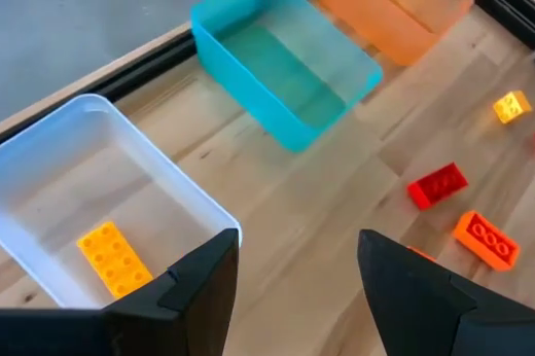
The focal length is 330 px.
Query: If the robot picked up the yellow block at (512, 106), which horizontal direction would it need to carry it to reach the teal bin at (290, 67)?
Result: left
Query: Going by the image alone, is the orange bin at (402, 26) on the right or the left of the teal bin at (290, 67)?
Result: right
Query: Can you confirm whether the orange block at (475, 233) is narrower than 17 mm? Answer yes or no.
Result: no
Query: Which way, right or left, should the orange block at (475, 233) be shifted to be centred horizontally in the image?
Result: left
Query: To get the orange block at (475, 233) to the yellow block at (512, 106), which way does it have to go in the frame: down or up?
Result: up
